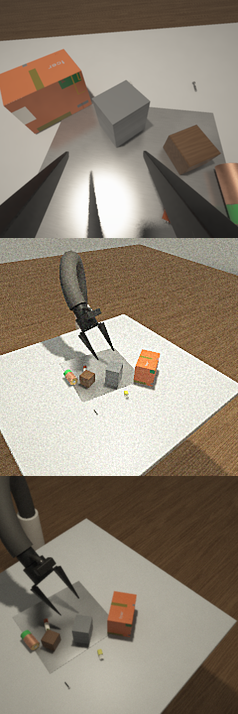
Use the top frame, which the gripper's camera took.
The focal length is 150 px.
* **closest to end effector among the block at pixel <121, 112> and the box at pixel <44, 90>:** The block
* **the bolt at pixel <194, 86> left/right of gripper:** Right
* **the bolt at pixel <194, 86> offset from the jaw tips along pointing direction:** 147mm
